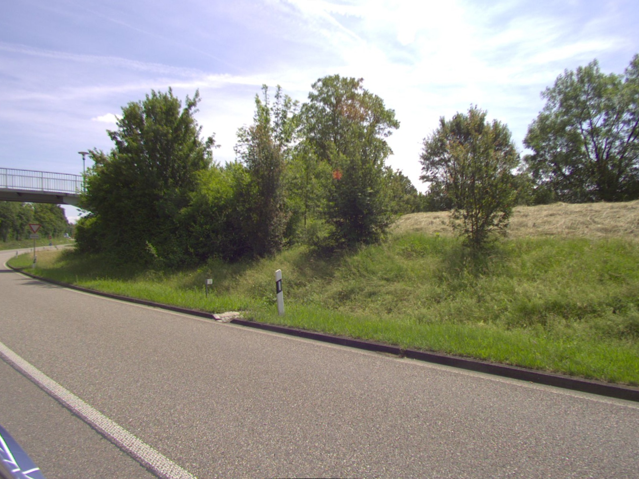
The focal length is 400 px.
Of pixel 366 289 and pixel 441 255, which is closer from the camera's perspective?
pixel 366 289

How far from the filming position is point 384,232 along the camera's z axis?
580 inches

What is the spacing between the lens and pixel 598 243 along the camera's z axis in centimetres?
901

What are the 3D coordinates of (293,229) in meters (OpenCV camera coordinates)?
(-1.16, -0.42, 17.44)

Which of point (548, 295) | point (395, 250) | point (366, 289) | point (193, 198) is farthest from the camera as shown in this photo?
point (193, 198)

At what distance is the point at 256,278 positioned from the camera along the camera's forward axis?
38.7ft

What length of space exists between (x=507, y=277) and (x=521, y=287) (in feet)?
2.02

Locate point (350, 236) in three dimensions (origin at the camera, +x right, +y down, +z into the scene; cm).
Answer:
(104, -9, 1340)

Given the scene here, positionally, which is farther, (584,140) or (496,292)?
(584,140)

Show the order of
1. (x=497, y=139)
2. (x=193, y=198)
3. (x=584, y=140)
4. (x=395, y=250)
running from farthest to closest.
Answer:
(x=584, y=140)
(x=193, y=198)
(x=395, y=250)
(x=497, y=139)

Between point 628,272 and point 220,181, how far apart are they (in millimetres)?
16088

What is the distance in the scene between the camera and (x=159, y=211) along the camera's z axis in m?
19.8

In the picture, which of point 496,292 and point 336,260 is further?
point 336,260

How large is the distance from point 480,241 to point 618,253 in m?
3.29

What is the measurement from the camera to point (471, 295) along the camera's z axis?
8.23 m

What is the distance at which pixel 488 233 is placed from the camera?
34.4 feet

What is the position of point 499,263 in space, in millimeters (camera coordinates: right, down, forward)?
(4105, 525, 9140)

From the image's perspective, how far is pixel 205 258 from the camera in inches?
729

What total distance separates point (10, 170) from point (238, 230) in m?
20.0

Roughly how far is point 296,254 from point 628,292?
938 centimetres

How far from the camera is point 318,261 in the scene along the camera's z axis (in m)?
12.4

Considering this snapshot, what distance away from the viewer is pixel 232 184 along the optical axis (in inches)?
648

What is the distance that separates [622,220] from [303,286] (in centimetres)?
864
